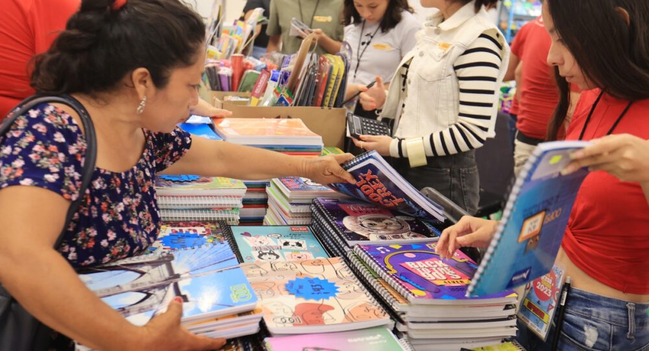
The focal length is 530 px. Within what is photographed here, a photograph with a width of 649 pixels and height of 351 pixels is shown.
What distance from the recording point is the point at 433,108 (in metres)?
1.87

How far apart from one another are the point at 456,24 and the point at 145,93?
3.68 ft

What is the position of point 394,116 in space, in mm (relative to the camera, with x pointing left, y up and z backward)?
(-292, 246, -2213)

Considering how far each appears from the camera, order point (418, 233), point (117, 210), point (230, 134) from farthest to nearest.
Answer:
1. point (230, 134)
2. point (418, 233)
3. point (117, 210)

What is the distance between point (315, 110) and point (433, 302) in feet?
4.36

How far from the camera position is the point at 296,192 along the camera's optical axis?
1689 millimetres

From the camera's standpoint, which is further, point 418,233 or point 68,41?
point 418,233

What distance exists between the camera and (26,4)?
1.59m

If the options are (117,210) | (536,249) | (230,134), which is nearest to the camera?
(536,249)

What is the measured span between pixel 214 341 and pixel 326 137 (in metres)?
1.45

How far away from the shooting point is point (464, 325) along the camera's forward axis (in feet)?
3.80

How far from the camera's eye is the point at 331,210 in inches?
63.4

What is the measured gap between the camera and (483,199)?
13.5 ft

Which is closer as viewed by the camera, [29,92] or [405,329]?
[405,329]

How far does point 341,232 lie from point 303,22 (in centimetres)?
282

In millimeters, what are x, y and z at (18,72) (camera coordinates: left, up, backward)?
(940, 316, -1640)

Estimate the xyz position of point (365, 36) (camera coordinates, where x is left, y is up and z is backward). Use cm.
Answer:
(-25, 83, -319)

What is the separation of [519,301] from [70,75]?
45.3 inches

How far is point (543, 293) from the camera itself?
128 centimetres

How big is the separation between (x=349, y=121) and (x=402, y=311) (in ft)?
3.34

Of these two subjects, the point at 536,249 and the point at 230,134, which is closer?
the point at 536,249

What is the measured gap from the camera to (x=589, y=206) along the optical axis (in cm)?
124

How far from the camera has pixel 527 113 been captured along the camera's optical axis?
327cm
